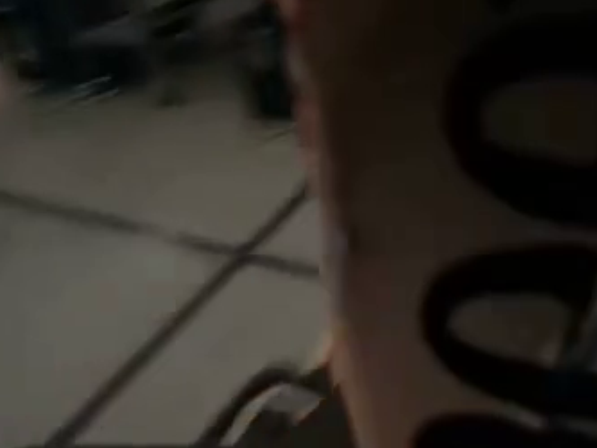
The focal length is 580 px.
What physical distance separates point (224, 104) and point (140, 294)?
5.287 feet

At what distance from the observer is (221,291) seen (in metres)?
2.158

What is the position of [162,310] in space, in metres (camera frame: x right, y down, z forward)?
(-0.466, 0.306, 2.113)

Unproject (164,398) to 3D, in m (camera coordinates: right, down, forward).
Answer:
(-0.392, 0.522, 1.786)

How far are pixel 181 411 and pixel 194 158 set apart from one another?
5.191ft

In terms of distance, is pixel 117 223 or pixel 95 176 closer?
pixel 117 223

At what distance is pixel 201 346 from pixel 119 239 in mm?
807

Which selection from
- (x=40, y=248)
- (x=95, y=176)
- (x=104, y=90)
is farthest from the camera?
(x=104, y=90)

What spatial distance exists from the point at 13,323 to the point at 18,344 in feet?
0.451

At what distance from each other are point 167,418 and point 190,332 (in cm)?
34.6

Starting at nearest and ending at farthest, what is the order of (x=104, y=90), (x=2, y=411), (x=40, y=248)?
1. (x=2, y=411)
2. (x=40, y=248)
3. (x=104, y=90)

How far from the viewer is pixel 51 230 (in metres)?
2.693

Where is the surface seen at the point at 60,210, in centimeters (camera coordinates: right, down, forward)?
(-106.7, -5.9, 281.4)

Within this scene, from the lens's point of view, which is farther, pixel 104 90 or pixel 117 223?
pixel 104 90

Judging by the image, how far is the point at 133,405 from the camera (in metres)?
1.783

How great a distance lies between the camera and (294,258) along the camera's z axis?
2.230 meters

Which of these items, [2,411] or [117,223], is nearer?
[2,411]

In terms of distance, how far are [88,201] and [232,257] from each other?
35.95 inches

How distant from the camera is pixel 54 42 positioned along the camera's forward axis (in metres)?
3.793

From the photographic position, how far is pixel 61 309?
222.4 cm

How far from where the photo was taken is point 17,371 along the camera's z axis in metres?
1.988

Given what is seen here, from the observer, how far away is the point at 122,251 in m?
2.458

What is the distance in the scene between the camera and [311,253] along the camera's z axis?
2255 millimetres
